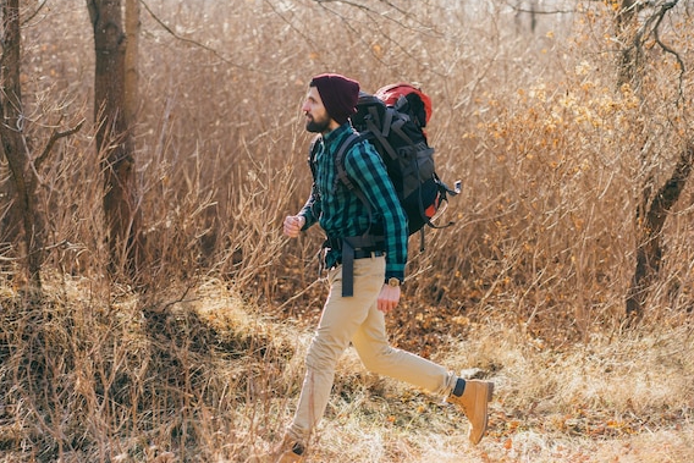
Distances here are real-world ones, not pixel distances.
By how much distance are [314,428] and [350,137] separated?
121 cm

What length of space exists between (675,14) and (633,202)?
1.46 metres

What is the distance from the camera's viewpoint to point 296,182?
7837 mm

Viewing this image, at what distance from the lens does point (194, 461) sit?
169 inches

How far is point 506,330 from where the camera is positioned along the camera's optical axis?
6.22 meters

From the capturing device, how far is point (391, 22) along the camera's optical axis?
352 inches

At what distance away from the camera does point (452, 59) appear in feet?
28.6

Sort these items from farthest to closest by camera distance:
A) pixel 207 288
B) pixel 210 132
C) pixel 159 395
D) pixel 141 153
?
pixel 210 132 → pixel 141 153 → pixel 207 288 → pixel 159 395

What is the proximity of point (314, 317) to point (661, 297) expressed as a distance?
2479 millimetres

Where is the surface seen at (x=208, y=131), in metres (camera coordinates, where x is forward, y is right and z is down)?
(9.18, -1.39, -1.00)

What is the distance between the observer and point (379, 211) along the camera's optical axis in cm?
379

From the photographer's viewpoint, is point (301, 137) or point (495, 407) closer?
point (495, 407)

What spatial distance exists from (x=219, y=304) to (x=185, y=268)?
49 cm

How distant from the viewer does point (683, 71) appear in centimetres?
576

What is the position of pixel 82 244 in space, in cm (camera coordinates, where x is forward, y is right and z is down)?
(565, -164, 8)

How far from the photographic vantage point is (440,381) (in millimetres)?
4309

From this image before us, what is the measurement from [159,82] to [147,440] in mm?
5686

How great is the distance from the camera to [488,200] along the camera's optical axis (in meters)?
7.68

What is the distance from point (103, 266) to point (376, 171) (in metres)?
2.53

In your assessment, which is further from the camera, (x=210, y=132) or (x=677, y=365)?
(x=210, y=132)

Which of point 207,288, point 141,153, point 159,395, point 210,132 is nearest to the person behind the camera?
point 159,395

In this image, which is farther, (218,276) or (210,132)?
(210,132)

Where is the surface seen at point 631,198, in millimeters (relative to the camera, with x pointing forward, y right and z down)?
(6208, 1921, -223)
